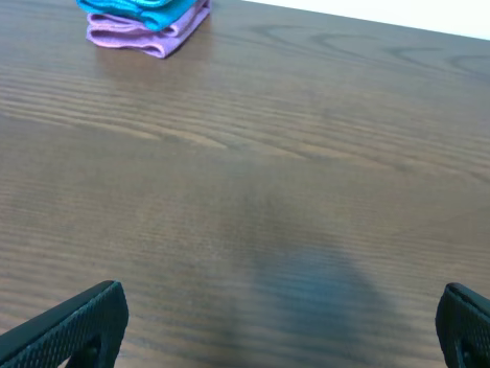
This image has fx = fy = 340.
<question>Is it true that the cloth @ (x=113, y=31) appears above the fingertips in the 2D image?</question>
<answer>Yes</answer>
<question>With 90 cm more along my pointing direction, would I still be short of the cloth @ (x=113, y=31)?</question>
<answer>No</answer>
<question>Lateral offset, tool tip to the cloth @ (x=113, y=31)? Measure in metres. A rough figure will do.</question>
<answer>Left by 0.19 m</answer>
